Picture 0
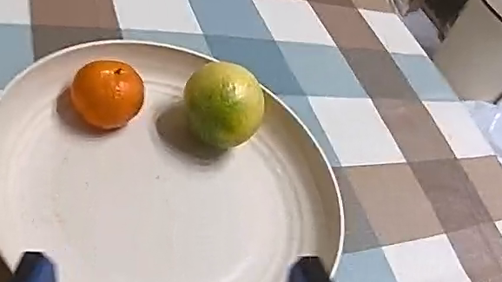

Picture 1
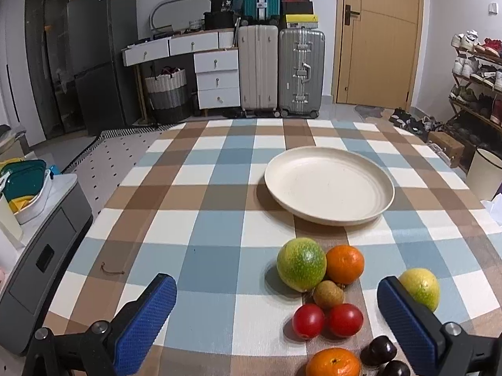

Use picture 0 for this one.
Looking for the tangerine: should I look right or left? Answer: left
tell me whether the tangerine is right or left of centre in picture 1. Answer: right
